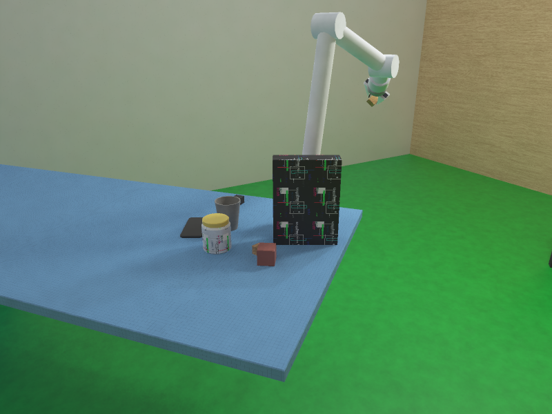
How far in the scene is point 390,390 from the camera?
69.75 inches

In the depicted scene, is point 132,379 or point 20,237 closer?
point 20,237

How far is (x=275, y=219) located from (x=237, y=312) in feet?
1.176

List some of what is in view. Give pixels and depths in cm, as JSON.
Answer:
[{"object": "cup", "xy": [229, 209], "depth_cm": 135.0}, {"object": "box", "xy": [306, 199], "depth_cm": 123.9}, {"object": "block", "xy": [266, 254], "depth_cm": 116.3}, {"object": "jar", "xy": [216, 233], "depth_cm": 121.0}]

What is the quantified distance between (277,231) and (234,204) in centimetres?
17.2

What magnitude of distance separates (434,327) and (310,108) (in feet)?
4.655

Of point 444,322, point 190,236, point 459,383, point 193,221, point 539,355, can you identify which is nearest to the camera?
point 190,236

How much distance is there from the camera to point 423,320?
2.206 meters

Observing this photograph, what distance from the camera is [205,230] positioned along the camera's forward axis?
1.215m

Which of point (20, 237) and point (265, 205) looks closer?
point (20, 237)

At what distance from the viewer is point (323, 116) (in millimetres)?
1314

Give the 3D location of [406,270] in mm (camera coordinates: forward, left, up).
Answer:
(2679, -815, -396)

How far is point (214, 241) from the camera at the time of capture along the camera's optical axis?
1220mm

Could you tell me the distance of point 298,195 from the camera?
4.052 feet

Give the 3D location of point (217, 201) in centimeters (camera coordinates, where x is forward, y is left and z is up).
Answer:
(139.3, 19.2, 1.7)

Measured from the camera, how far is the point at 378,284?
2526 millimetres

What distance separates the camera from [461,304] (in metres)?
2.334

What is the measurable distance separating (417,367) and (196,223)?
3.944ft
